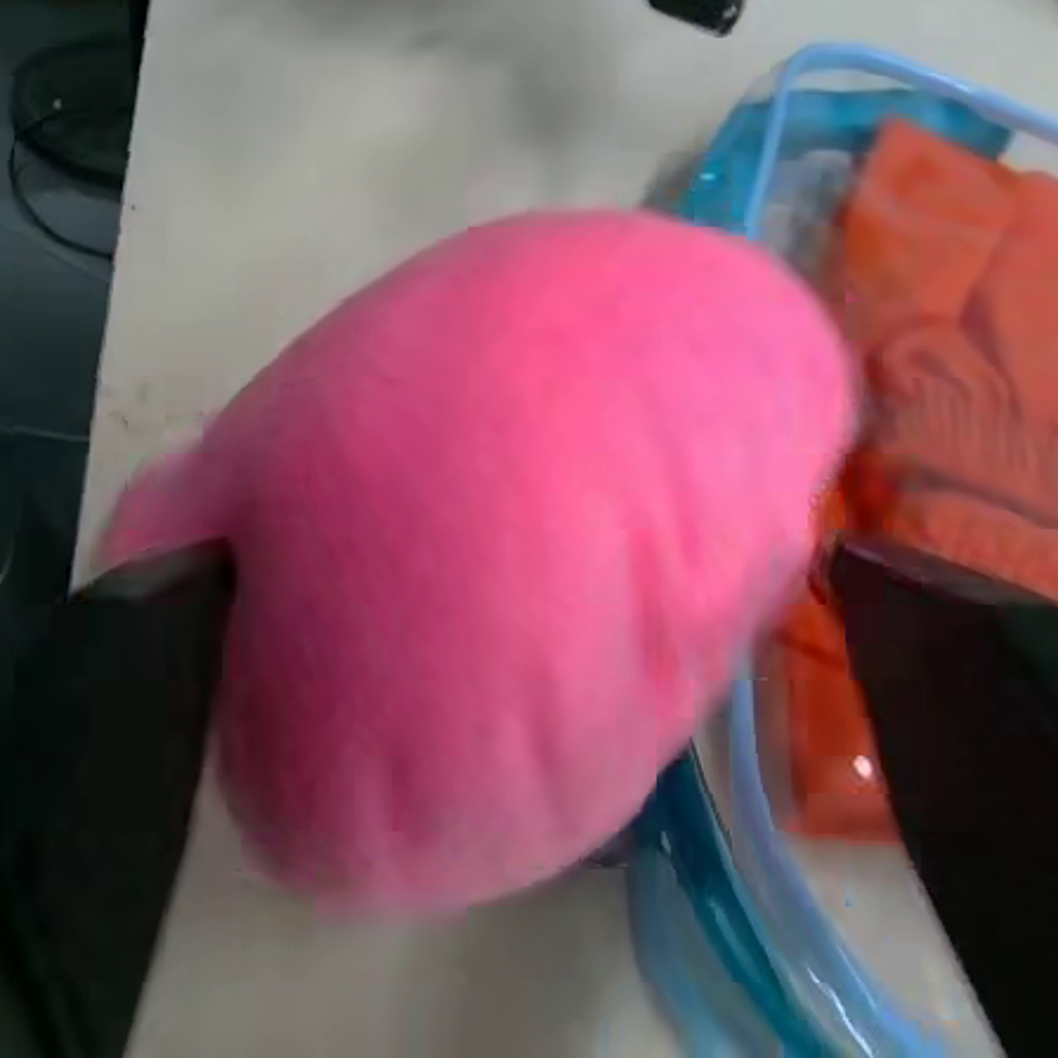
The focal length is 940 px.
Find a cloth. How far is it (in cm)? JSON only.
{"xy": [1042, 449], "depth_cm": 19.3}
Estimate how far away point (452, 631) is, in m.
0.087
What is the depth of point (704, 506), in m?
0.098
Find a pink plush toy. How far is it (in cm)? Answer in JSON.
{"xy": [511, 492], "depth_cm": 8.9}
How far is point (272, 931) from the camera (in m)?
0.128
